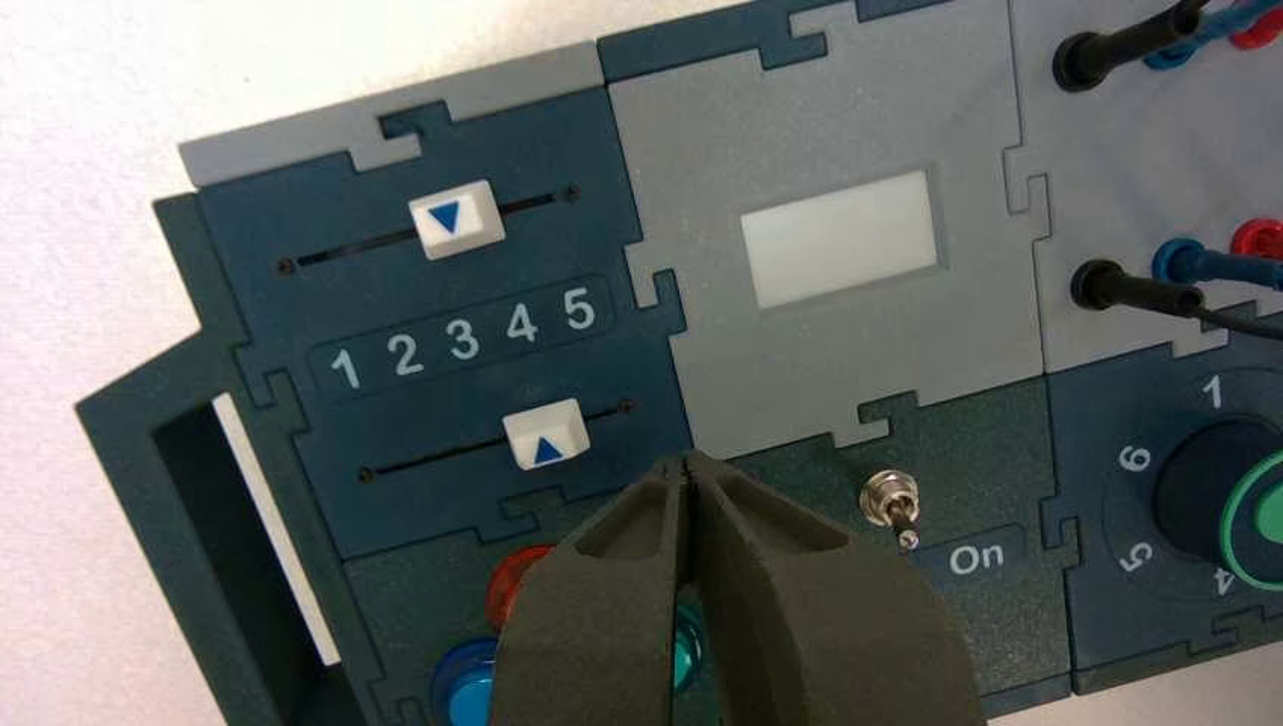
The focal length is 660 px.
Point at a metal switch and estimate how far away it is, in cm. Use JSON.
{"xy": [891, 501], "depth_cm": 17.9}
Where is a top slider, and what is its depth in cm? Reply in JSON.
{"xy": [457, 220], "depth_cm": 14.3}
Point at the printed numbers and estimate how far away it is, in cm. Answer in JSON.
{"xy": [463, 338], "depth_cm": 16.4}
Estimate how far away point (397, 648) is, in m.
0.18
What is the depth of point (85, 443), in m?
0.25
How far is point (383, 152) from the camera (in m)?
0.15
